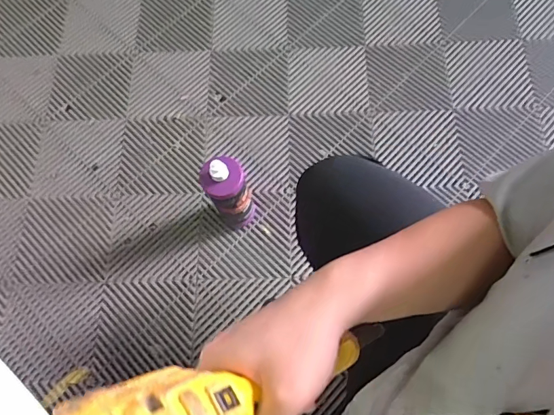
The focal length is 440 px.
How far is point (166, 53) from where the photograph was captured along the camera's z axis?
1196 millimetres

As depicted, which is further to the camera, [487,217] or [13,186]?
[13,186]

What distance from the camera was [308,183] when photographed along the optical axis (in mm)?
643

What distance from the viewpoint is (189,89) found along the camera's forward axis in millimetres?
1145

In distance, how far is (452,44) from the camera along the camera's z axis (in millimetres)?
1060

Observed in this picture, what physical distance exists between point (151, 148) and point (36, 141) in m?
0.29

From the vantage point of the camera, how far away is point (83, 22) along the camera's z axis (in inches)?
48.88

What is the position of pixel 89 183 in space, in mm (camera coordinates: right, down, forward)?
(-448, -58, 1071)

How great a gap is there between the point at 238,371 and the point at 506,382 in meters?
0.18

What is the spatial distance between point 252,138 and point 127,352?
0.56 metres

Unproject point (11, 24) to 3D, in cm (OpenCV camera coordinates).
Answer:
(-73.6, -50.8, 124.7)

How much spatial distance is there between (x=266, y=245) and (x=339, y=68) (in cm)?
50.7

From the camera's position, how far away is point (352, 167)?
2.076 ft

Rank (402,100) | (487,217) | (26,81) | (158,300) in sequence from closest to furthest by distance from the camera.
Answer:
(487,217)
(158,300)
(402,100)
(26,81)

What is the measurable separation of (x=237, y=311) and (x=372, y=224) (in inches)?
16.70

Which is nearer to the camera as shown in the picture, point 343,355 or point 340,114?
point 343,355

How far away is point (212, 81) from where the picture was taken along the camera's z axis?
1.15m

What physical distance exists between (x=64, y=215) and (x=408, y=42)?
0.94m

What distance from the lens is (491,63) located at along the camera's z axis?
3.367 feet

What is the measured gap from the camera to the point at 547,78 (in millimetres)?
1001

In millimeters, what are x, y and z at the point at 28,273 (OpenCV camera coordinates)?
(-552, 147, 998)

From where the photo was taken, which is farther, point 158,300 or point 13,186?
point 13,186

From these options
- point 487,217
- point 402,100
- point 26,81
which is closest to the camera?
point 487,217
